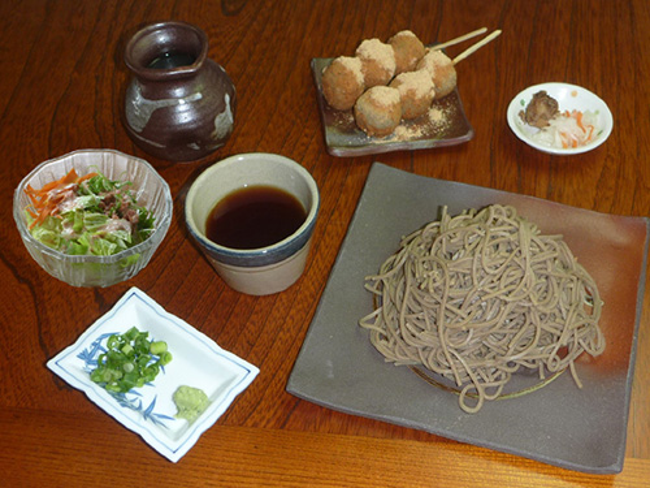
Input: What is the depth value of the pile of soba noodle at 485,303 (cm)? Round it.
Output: around 67 cm
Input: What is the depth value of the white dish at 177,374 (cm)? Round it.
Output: around 66 cm
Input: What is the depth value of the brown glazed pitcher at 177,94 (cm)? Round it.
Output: around 72 cm
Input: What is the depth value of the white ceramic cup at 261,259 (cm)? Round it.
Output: around 65 cm
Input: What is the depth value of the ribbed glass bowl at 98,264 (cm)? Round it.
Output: around 68 cm
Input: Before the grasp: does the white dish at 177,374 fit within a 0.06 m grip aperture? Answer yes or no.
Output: no
